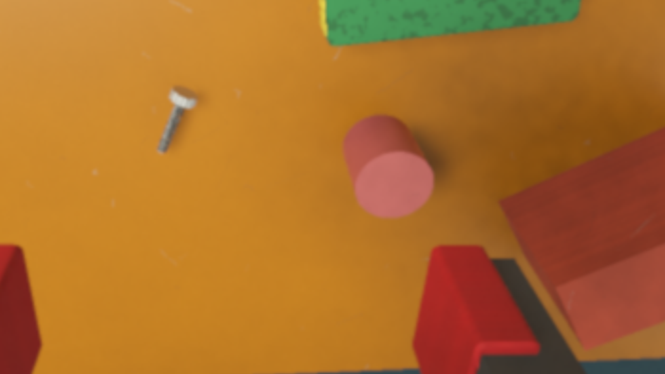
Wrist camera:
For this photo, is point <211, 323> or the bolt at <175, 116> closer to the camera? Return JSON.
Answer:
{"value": "bolt at <175, 116>"}
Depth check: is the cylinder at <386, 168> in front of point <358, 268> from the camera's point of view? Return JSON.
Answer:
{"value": true}
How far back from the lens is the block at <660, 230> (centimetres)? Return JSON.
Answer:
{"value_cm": 26.8}
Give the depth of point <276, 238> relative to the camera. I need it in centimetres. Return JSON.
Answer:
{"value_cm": 31.5}
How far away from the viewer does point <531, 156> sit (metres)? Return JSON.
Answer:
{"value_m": 0.308}
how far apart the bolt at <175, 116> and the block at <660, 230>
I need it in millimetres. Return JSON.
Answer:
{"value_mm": 198}
